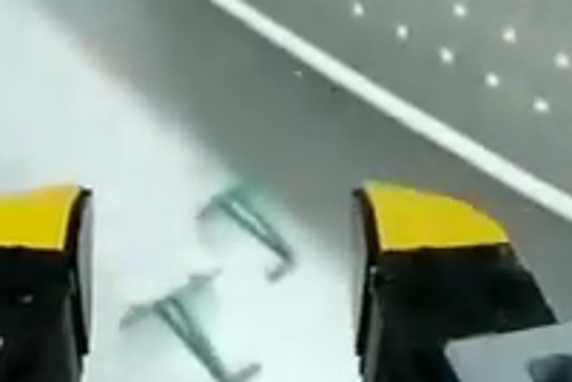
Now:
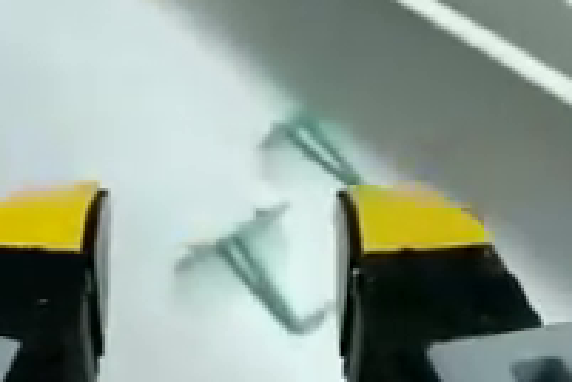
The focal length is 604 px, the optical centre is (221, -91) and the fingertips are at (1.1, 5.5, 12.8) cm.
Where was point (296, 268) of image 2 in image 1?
[227, 326]
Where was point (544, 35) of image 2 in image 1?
[468, 114]
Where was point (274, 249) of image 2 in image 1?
[208, 308]
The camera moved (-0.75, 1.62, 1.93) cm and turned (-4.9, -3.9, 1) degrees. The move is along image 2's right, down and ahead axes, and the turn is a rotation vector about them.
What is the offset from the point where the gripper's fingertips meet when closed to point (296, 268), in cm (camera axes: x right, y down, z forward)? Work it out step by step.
In image 1: (227, 326)
Lens distortion: too large to triangulate
Depth ≈ 17.8 cm
Right of the camera ≈ 2.5 cm
Down from the camera ≈ 12.2 cm
From the fingertips = (right, down, depth) − fingertips = (2.5, 12.2, 17.8) − (1.1, 5.5, 12.8) = (1.4, 6.7, 5.0) cm
Between the fingers? no
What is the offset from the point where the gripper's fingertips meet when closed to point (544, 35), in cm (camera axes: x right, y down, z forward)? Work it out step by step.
In image 1: (468, 114)
Lens distortion: too large to triangulate
Depth ≈ 23.7 cm
Right of the camera ≈ 14.4 cm
Down from the camera ≈ 5.6 cm
From the fingertips = (right, down, depth) − fingertips = (14.4, 5.6, 23.7) − (1.1, 5.5, 12.8) = (13.3, 0.1, 10.9) cm
Between the fingers? no
